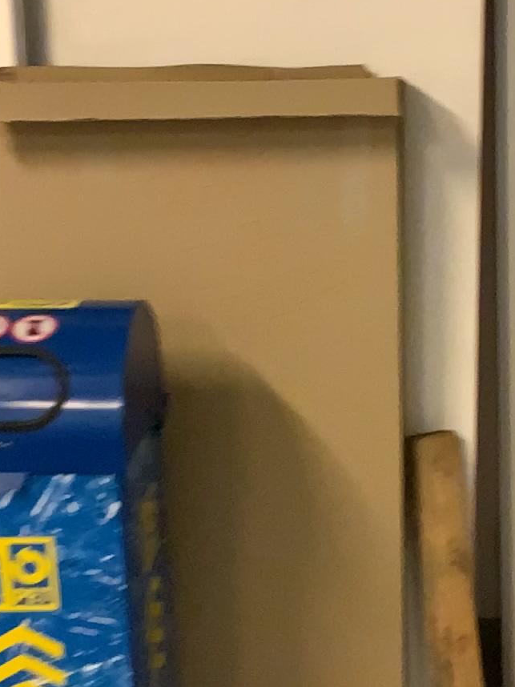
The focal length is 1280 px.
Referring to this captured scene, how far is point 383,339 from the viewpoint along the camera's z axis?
2.41 m

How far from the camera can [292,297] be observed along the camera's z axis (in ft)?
7.84

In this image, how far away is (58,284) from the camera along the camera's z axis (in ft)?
7.95

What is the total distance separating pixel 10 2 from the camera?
2529 mm

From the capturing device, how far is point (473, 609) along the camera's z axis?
9.50 ft

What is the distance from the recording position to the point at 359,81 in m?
2.30

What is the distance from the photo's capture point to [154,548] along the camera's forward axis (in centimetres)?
250

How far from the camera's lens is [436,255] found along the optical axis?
2480 millimetres

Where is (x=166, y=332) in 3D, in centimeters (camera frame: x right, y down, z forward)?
(-17, -2, 244)

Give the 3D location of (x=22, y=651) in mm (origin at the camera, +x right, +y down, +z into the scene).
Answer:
(-374, 493, 2069)

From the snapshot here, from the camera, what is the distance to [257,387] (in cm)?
243
